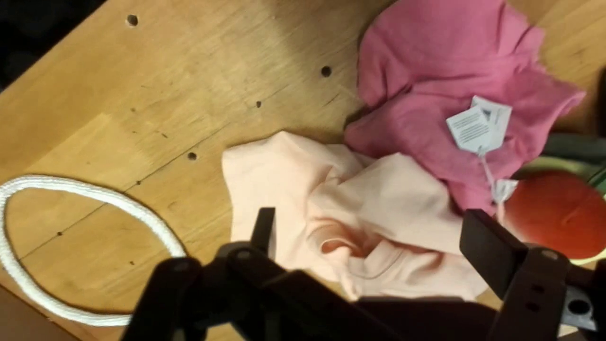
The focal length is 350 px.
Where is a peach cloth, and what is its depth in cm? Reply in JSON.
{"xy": [348, 243], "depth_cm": 32.8}
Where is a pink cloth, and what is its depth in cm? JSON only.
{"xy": [449, 50], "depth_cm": 29.1}
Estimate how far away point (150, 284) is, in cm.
9.9
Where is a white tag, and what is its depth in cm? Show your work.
Location: (467, 123)
Endpoints: (462, 112), (481, 150)
Size in pixels = √((481 - 462)² + (150 - 112)²) = 42 px
Real size ≈ 3.5 cm
Distance = focal length · real size / size in pixels = 350 · 3.5 / 42 = 29.2 cm
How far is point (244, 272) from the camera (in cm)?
10.6
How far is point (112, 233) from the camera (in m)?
0.407
